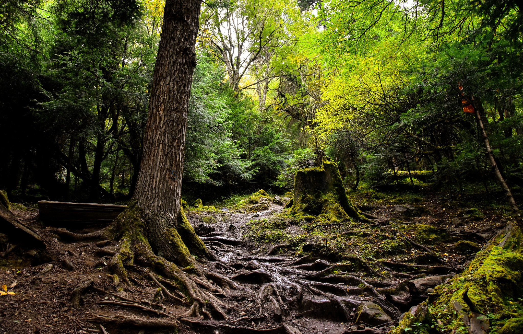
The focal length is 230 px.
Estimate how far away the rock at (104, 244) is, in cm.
381.4
